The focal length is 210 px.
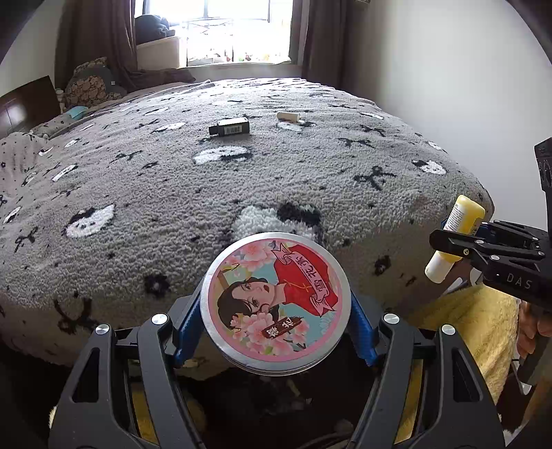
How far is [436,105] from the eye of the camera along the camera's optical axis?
36.96 inches

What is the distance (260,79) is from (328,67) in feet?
2.41

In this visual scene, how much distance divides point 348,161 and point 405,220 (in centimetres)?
14.0

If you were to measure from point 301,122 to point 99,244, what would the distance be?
1.546 ft

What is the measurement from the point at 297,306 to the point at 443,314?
1.401 ft

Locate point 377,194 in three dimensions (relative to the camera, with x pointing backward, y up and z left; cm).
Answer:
(-26.7, 3.8, -13.8)

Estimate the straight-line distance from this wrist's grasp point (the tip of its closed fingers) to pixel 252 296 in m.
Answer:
0.05

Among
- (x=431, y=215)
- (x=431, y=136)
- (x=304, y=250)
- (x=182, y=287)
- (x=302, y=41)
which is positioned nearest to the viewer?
(x=304, y=250)

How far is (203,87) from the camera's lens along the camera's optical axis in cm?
86.9

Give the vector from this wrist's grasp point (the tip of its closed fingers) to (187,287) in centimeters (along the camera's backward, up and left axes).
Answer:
(-4.5, -2.4, 8.0)

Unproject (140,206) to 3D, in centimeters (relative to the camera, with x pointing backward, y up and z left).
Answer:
(-23.1, 2.1, 17.3)

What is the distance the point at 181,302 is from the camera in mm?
86

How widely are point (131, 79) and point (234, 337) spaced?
189.6 centimetres

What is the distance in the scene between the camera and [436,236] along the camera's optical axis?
141 millimetres

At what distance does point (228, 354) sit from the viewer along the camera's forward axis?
70mm

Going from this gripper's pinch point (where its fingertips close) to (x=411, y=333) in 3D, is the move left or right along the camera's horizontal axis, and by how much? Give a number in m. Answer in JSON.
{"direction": "right", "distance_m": 0.052}

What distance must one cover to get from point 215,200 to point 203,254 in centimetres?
7.6

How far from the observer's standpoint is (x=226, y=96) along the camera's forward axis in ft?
2.17

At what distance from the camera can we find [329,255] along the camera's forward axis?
99 millimetres

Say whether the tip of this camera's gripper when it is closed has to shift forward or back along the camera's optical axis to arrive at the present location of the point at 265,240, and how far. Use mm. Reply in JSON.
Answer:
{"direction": "back", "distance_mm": 27}

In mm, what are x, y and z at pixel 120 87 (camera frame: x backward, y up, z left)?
(-1053, 1040, 1205)

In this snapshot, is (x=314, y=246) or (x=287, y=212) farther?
(x=287, y=212)

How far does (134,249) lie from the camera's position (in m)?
0.18

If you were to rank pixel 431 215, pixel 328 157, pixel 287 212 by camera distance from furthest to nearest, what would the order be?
pixel 328 157 > pixel 431 215 > pixel 287 212

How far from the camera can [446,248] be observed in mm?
132

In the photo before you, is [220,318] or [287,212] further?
[287,212]

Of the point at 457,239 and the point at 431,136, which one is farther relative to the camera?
the point at 431,136
